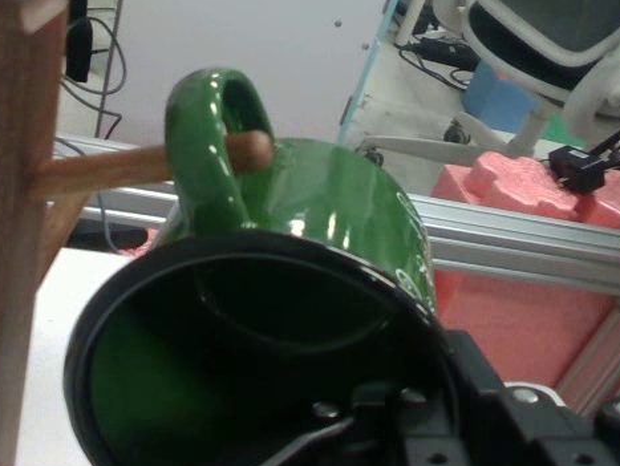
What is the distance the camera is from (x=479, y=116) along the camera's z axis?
8.533 ft

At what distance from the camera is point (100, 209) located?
0.76 m

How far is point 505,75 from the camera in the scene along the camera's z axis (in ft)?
5.78

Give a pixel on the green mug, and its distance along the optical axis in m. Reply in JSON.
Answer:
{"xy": [275, 321], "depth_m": 0.216}

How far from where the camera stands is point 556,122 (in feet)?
8.45

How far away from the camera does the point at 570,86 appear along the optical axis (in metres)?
1.69

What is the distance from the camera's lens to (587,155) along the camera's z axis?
1088mm

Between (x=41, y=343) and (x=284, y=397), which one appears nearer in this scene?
(x=284, y=397)

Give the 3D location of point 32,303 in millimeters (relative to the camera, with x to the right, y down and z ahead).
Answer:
(-79, 20, 229)

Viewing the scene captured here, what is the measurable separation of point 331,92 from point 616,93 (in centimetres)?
77.0

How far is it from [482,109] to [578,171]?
61.42 inches

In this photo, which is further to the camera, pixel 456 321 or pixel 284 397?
pixel 456 321

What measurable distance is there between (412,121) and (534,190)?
1.50 metres

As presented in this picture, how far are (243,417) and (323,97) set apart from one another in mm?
903

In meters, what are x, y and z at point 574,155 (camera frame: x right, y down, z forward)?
(0.354, -0.104, 1.087)

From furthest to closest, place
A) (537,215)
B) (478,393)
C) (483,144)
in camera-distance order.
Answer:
(483,144)
(537,215)
(478,393)

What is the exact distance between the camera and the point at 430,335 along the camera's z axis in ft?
0.49

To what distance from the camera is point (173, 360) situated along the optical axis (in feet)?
0.66
